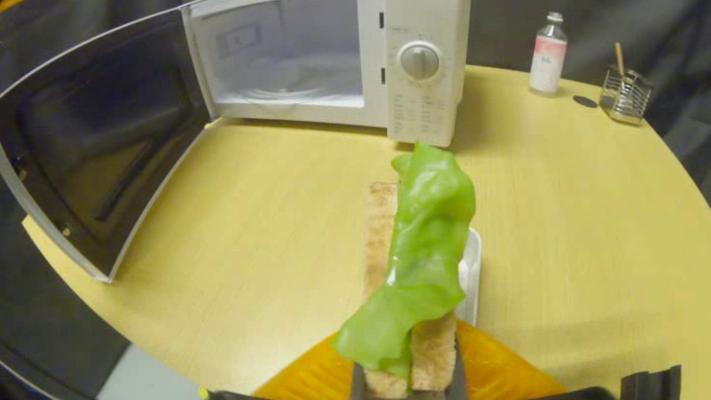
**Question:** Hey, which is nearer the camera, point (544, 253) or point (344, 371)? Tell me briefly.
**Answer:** That's point (344, 371).

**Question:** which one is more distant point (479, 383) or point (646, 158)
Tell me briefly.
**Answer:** Point (646, 158) is farther.

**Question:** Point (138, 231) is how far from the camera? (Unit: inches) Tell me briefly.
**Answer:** The camera is 12.9 inches from point (138, 231).

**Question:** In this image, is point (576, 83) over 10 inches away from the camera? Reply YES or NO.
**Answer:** YES

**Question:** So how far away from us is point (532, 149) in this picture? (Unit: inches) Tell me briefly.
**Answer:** Estimated at 14.7 inches.

